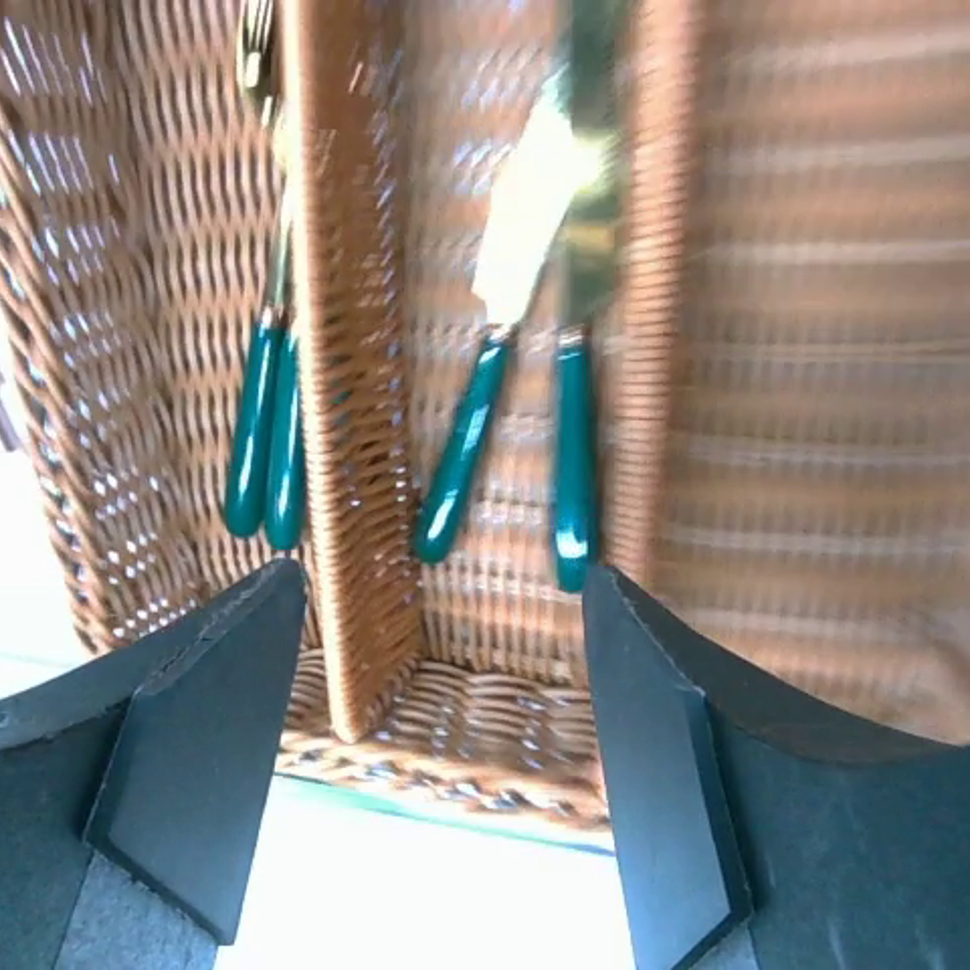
Horizontal alignment with the wicker tray at column 827, row 378 requires moving which way, left or right?
right
How far must the jaws travel forward to reach the level of the wicker tray at column 827, row 378, in inches?
approximately 3.4 inches
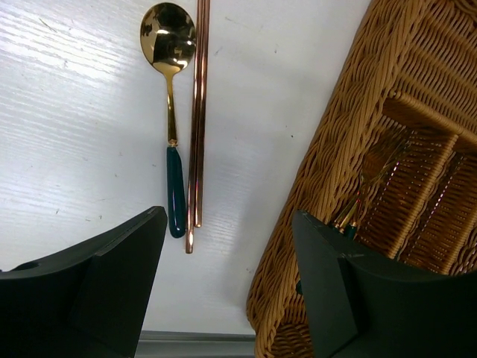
Horizontal alignment with the spoon at column 168, row 30 requires moving which way, left or right?
left
How far must the jaws travel forward to reach the level of the teal handle at column 176, row 198, in inches?
approximately 2.5 inches
